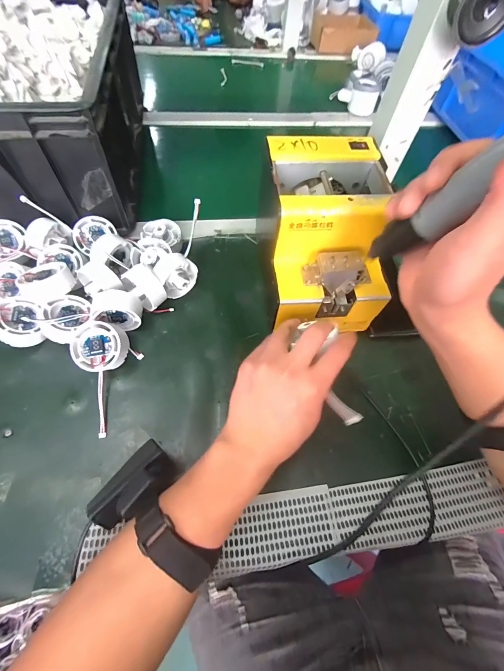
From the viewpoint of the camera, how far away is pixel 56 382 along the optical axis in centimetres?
33.0

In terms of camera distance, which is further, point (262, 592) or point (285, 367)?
point (262, 592)

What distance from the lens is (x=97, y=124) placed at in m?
0.327

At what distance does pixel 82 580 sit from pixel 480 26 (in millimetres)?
545

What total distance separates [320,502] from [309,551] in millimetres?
41

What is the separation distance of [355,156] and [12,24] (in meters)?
0.571

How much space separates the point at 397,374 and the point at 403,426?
0.060 m

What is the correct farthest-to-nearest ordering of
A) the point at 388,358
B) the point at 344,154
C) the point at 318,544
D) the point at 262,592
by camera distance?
the point at 262,592
the point at 388,358
the point at 344,154
the point at 318,544

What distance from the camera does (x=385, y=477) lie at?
294 mm

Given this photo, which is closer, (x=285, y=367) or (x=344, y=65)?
(x=285, y=367)

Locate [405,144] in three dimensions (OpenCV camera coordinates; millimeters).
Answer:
(189, -236, 367)

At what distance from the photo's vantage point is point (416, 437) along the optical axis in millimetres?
325

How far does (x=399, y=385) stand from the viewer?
351 mm

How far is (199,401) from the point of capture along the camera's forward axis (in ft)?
1.000

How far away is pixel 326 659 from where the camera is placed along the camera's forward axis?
1.171 ft

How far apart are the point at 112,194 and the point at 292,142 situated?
0.240 metres

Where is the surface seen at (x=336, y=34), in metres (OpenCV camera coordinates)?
(0.230, -0.823, 0.813)

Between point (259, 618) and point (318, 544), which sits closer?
point (318, 544)

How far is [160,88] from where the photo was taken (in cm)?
81.4

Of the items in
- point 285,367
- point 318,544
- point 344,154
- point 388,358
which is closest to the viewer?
point 285,367

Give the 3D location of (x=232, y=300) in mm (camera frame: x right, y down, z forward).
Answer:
(-26, -46, 392)

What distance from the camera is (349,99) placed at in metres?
0.662

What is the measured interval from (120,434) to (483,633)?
0.503 m
